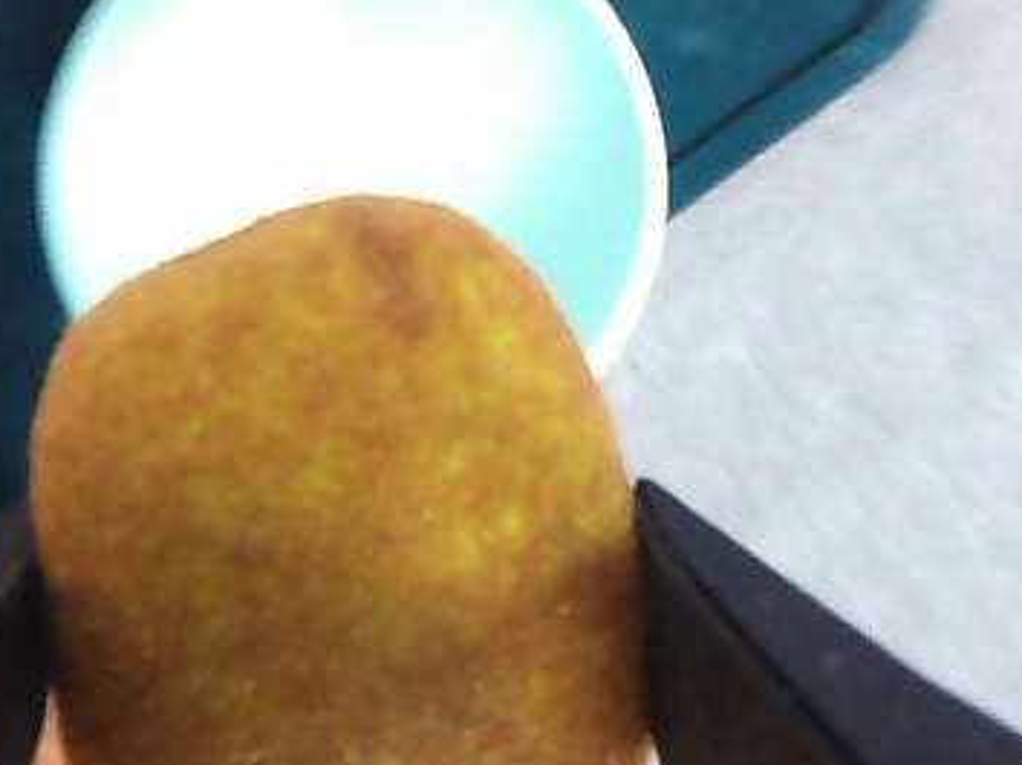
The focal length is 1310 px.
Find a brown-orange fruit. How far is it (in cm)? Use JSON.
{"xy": [336, 509], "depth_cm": 10.0}
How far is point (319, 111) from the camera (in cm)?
30.4
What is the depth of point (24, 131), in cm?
29.9
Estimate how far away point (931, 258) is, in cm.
32.2
